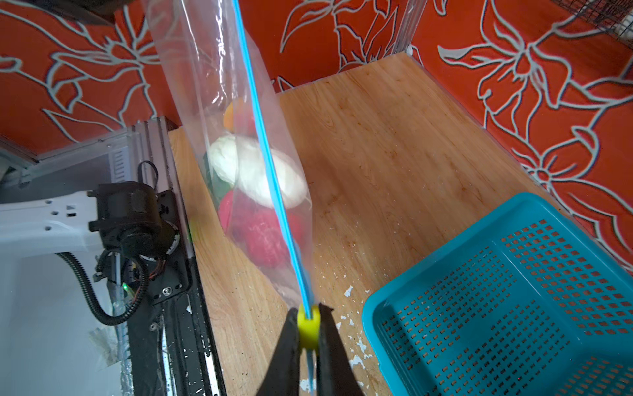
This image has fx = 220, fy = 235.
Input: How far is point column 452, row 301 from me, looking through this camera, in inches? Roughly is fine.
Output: 15 in
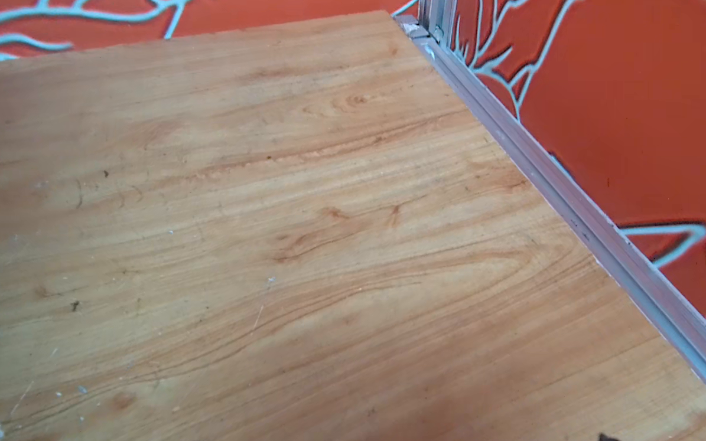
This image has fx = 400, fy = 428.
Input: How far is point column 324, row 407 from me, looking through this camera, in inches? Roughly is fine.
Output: 7 in
